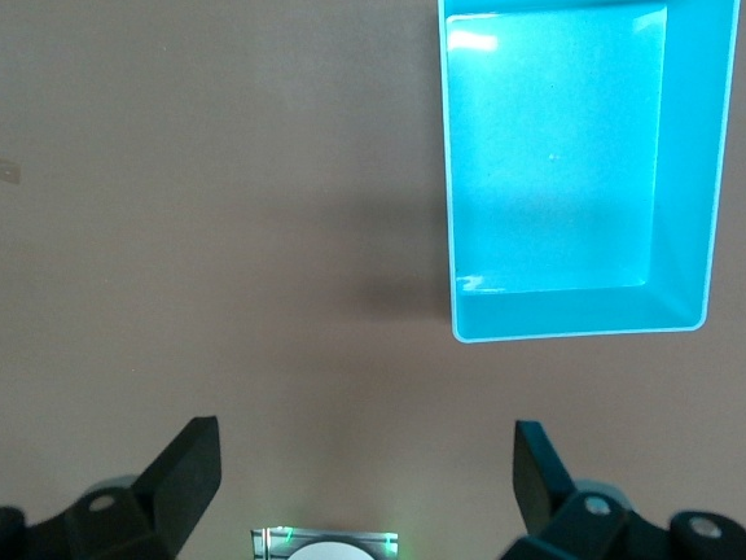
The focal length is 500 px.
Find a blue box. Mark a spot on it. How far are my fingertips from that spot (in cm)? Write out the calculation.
Where the fingertips would meet: at (371, 433), depth ≈ 16.4 cm
Blue box: at (587, 77), depth ≈ 50.7 cm
Forward = object depth - fingertip depth = 50.7 - 16.4 = 34.3 cm
Right of the fingertips ≈ 19.6 cm
Down from the fingertips ≈ -23.6 cm
Total distance = sqrt(forward^2 + right^2 + down^2) = sqrt(34.3^2 + 19.6^2 + (-23.6)^2) = 46.0 cm
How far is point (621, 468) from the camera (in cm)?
62.8
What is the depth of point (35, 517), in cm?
66.4
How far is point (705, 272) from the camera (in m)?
0.46
